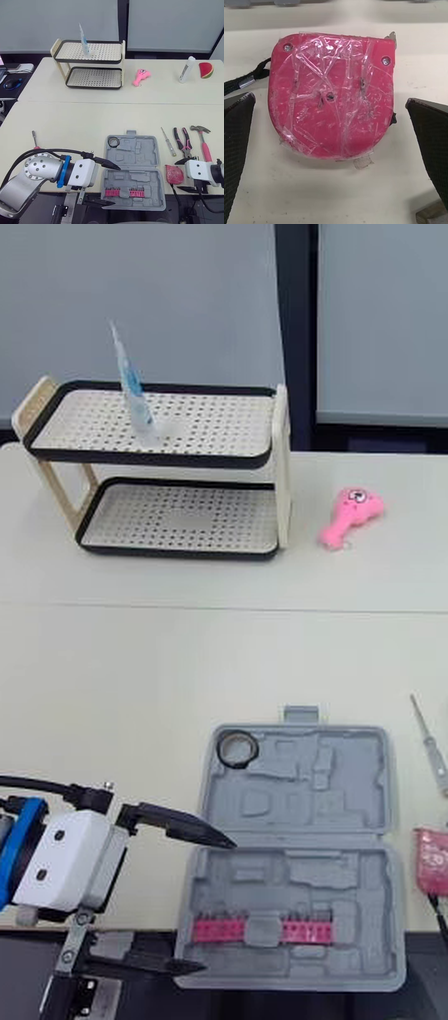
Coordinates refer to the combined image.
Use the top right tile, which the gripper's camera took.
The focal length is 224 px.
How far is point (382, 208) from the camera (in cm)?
10.5
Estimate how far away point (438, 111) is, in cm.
7.8
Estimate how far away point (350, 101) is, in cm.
9.3
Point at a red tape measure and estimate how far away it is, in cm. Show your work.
Pixel: (332, 109)
Opposite edges: (268, 91), (393, 101)
Span in the image = √((393 - 268)² + (101 - 91)²) = 125 px
True span ≈ 5.3 cm
Distance from the camera = focal length × true span / span in the image = 224 × 5.3 / 125 = 9.5 cm
